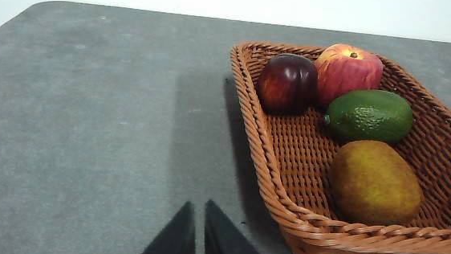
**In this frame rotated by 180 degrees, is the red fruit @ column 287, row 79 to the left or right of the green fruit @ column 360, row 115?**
right

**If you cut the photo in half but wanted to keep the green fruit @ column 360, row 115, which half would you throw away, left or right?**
left

